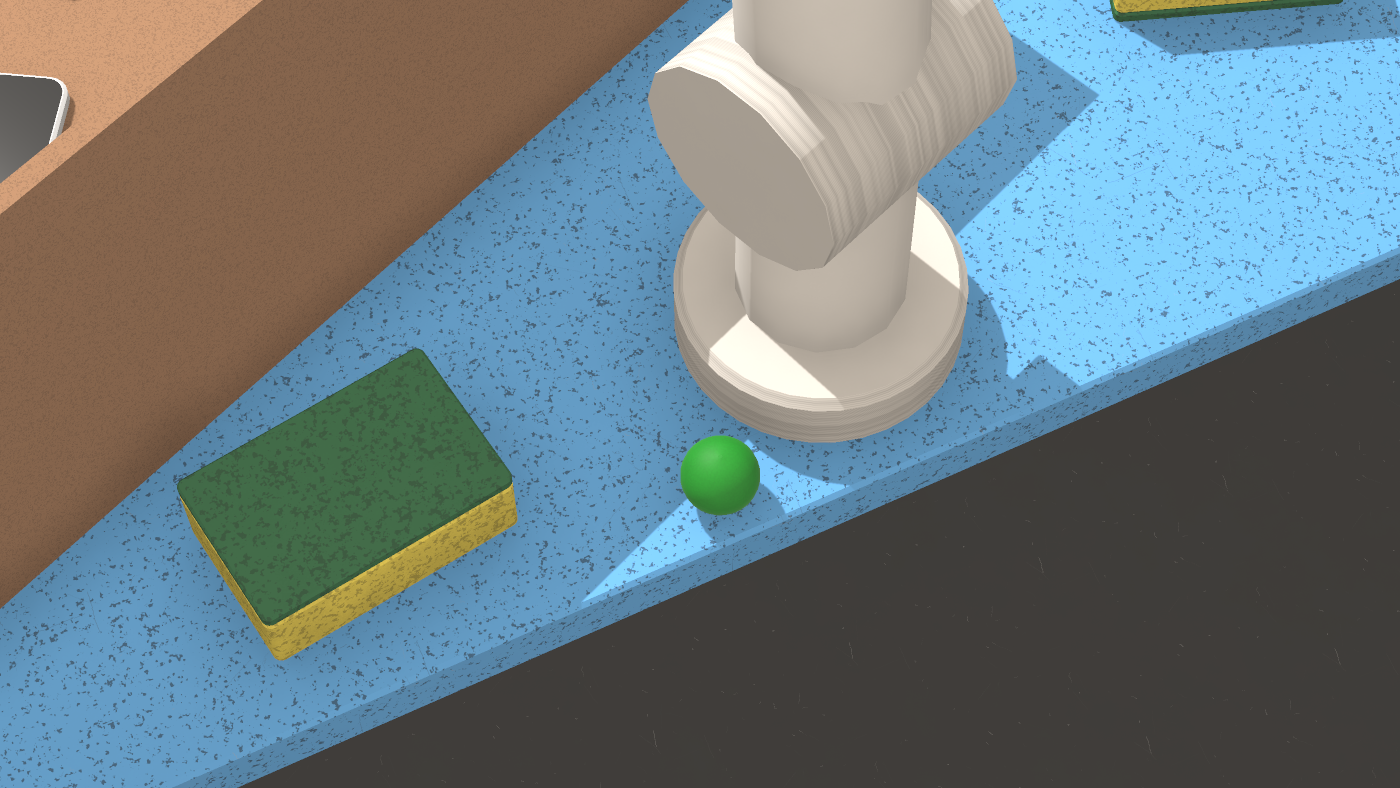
Query: How far is the sponge at (x=349, y=503) from where the picture was taken?
a. 212.5 cm b. 110.7 cm c. 783.0 cm d. 407.9 cm
Result: b
Query: What's the range from the camera to the ball at (x=720, y=475)?
a. 400.6 cm b. 112.3 cm c. 756.5 cm d. 212.1 cm
Result: b
Query: Judging by depth only, is the spot at (x=202, y=270) nearer to the viewer than the spot at (x=1158, y=626)?
a. Yes b. No
Result: a
